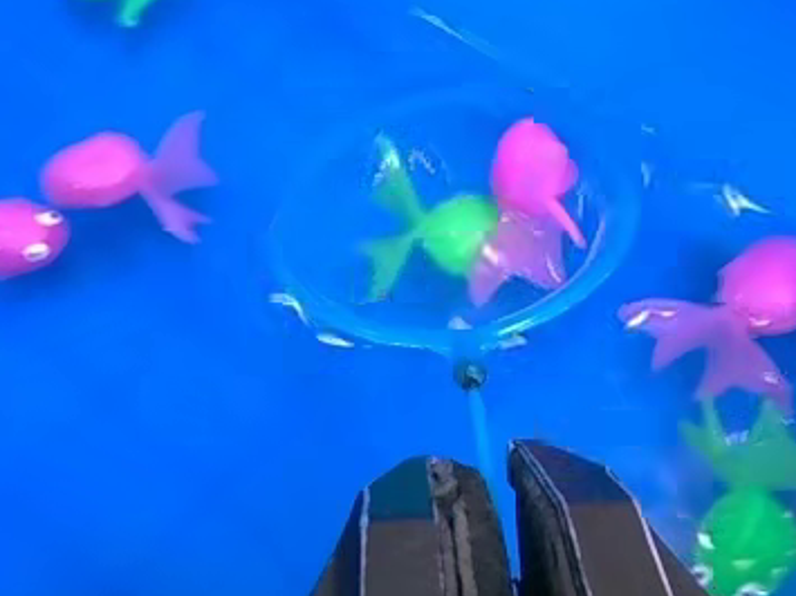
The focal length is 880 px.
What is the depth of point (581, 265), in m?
0.177
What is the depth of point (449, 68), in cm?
20.1
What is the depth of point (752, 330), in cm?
16.8
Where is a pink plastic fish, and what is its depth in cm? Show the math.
Pixel: (104, 169)
Edges: (60, 206), (214, 173)
Apparent size = √((214 − 60)² + (206 − 173)²) = 157 px
Physical size ≈ 3.5 cm
Depth = focal length × physical size / apparent size = 880 × 3.5 / 157 = 19.6 cm
